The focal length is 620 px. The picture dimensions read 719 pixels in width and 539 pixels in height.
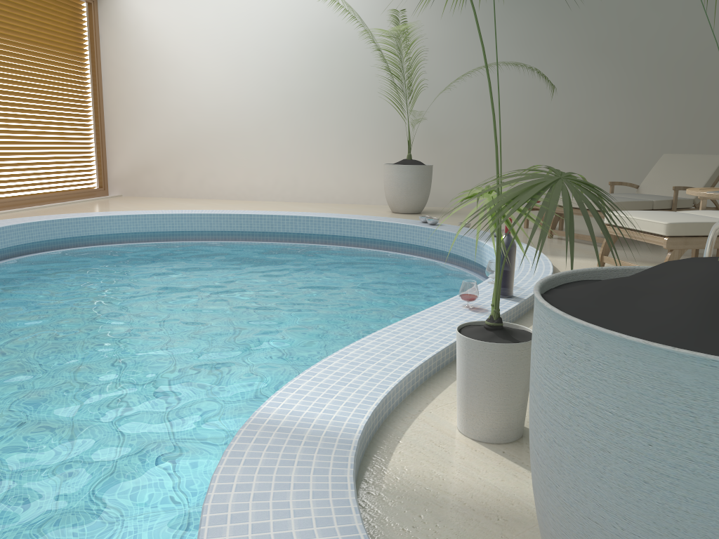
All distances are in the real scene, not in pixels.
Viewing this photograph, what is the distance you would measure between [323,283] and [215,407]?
255 centimetres

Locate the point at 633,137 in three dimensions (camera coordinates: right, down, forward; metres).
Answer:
(3.83, -1.84, 8.70)

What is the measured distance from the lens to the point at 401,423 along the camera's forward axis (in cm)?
203

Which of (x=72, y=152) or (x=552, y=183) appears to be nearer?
(x=552, y=183)

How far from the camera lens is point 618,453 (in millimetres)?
857

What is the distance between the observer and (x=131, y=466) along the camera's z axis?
7.30ft

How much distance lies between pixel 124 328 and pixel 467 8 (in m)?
6.95

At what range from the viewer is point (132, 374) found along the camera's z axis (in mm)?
3097

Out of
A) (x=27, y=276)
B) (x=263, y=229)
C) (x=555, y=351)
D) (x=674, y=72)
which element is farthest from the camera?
(x=674, y=72)

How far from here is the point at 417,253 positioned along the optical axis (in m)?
6.64

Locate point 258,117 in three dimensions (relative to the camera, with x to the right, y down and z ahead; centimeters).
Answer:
(-153, -229, 940)

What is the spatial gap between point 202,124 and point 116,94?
4.73ft

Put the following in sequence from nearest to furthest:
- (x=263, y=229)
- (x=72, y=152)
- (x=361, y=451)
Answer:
(x=361, y=451)
(x=263, y=229)
(x=72, y=152)

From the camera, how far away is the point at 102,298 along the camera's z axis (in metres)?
4.56

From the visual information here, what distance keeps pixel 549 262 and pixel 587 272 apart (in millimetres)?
3367

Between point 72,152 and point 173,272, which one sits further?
point 72,152

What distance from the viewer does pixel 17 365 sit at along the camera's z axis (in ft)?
10.5

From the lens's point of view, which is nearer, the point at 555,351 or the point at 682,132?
the point at 555,351

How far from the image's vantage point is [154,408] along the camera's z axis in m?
2.71

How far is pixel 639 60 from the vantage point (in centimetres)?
849

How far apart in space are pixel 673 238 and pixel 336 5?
5.92m

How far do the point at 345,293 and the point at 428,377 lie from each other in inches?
97.9

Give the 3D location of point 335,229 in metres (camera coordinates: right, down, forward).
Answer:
(-0.27, -0.45, 7.06)
